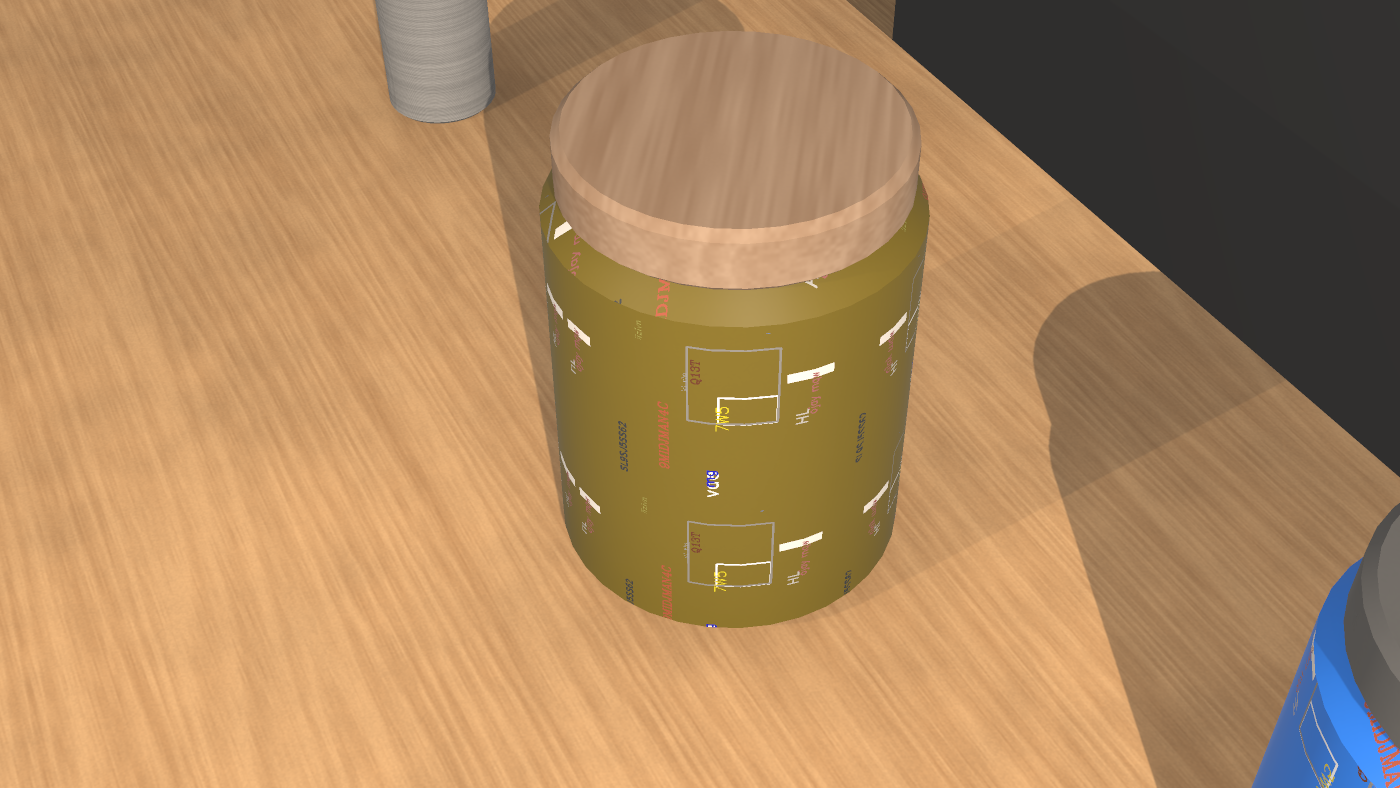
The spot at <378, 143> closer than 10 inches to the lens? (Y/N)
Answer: N
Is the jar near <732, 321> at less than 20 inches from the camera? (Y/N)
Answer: Y
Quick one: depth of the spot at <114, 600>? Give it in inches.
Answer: Looks like 15.9 inches.
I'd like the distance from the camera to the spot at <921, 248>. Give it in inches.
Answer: It's roughly 13.7 inches from the lens.
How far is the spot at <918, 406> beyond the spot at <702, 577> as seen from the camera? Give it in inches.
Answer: 3.0 inches.
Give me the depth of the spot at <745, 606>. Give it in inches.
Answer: About 15.1 inches from the camera.
